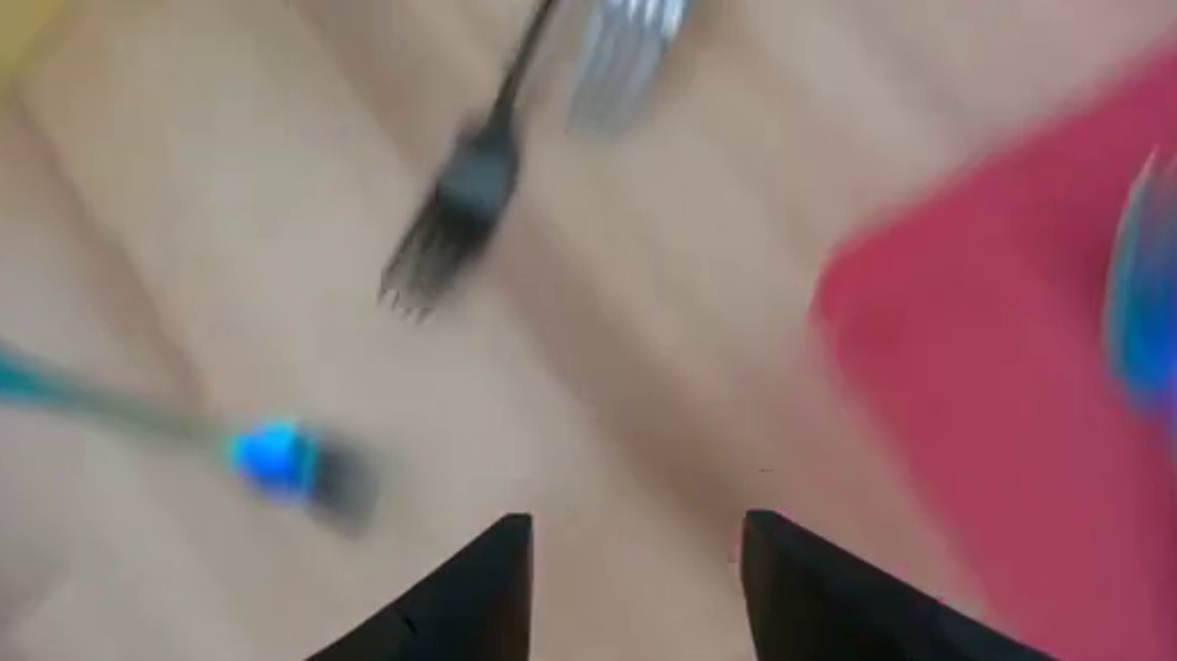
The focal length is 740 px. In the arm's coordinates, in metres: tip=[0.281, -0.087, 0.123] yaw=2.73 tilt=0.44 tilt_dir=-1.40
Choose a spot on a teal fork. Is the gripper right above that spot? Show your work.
Teal fork: at (1173, 361)
Going straight down, the gripper lands at: (714, 474)
Error right in the image ~ 0.127 m
Error up in the image ~ 0.035 m
Image right, in the arm's axes = (cos(yaw), sin(yaw)) = (cos(2.73), sin(2.73)) = (-0.916, 0.400)
Image up, in the arm's axes = (-sin(yaw), cos(yaw)) = (-0.400, -0.916)
Move = error right * image right + error up * image up = 0.127 * (-0.916, 0.400) + 0.035 * (-0.400, -0.916) = (-0.130, 0.019) m
Goal = tip + move = (0.281, -0.087) + (-0.130, 0.019) = (0.151, -0.068) m
Distance to move = sqrt((-0.130)**2 + 0.019**2) = 0.131 m
Lined up (within 0.02 m)? 0.131 >= 0.02, so no
